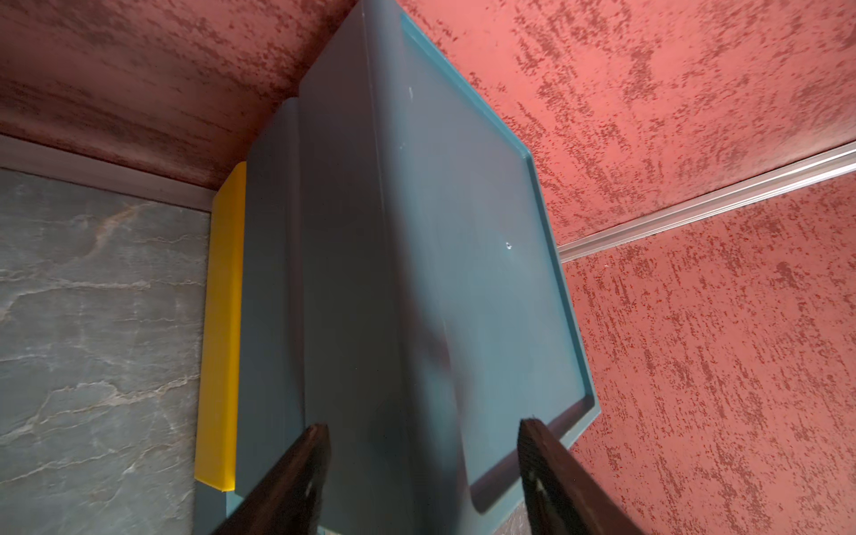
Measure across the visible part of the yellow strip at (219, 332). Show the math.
Real span ≈ 19.5 cm
Opposite edges: (214, 488), (225, 182)
Span in pixels = sqrt((225 - 214)^2 + (488 - 182)^2) = 306 px
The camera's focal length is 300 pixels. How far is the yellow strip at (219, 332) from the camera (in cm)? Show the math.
Distance = focal length * real span / span in pixels = 300 * 19.5 / 306 = 19.1 cm
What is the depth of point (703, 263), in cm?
56.7
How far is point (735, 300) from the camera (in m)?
0.54
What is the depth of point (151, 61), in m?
0.18
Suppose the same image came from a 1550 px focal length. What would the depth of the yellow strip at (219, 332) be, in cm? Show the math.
Distance = focal length * real span / span in pixels = 1550 * 19.5 / 306 = 98.8 cm
